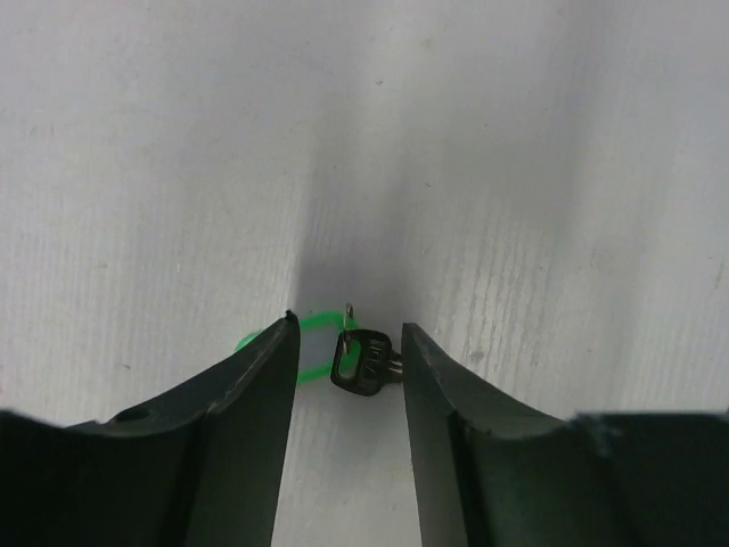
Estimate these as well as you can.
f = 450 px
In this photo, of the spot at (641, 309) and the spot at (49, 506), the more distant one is the spot at (641, 309).
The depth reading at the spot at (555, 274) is 15.7 cm.
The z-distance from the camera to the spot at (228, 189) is 16.0 cm.
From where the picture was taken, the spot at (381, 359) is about 16.1 cm away.
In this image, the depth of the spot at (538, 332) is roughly 15.9 cm.
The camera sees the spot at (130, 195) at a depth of 16.1 cm.
